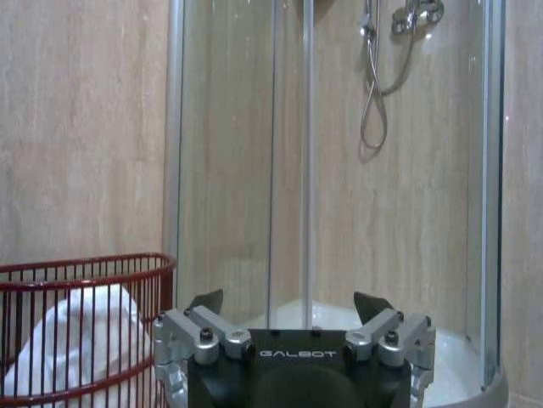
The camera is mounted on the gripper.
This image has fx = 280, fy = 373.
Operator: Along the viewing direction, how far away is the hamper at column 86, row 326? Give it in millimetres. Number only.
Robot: 510
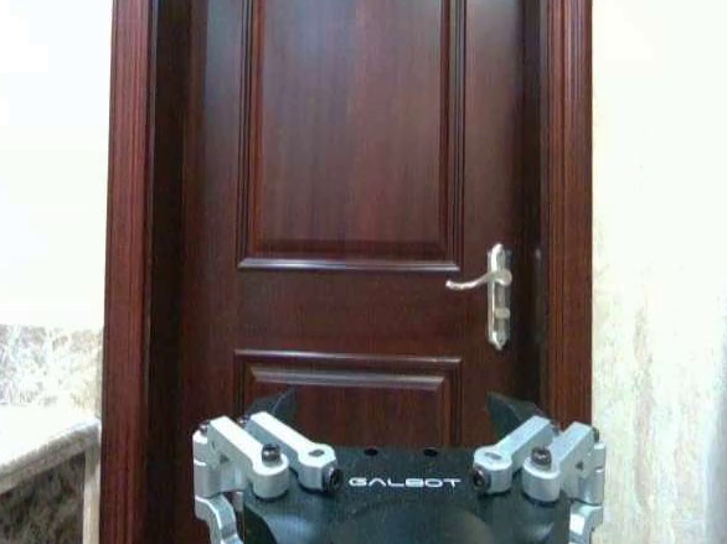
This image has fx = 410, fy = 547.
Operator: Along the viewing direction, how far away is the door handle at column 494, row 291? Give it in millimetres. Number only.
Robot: 751
